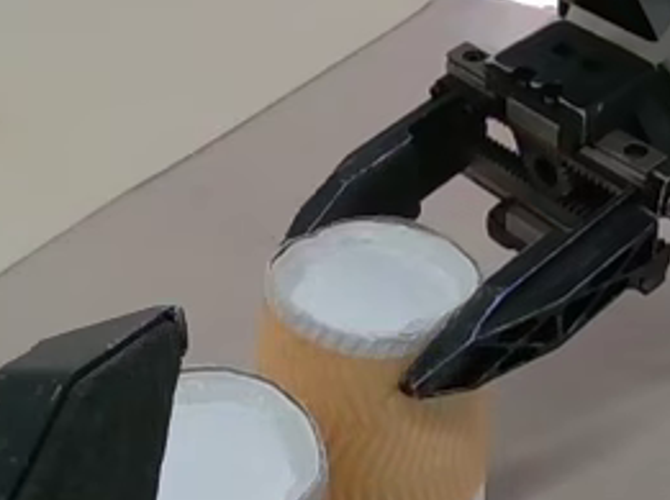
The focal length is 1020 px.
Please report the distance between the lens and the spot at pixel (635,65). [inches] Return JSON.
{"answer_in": 10.7}
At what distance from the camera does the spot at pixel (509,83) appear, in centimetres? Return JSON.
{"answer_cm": 27.6}
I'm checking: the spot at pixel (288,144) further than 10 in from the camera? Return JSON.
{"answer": true}
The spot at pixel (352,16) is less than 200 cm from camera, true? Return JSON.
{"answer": true}
